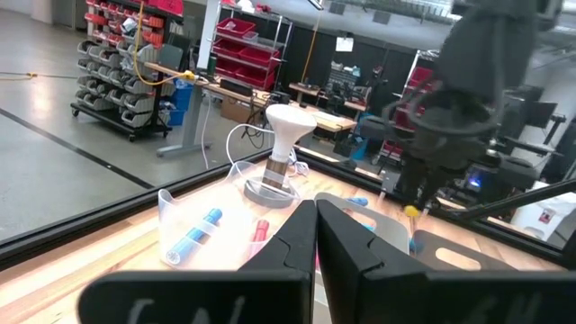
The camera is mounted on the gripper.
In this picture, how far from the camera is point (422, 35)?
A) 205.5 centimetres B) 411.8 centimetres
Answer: B)
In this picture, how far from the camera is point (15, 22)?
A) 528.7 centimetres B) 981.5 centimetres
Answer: A)
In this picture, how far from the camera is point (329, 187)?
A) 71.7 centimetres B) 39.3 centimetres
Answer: A)
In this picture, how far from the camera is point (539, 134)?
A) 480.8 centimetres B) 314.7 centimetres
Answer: B)
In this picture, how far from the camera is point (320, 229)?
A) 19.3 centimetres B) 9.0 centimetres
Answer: B)
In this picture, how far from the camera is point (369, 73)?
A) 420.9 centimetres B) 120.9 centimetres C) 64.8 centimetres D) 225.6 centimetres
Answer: A)
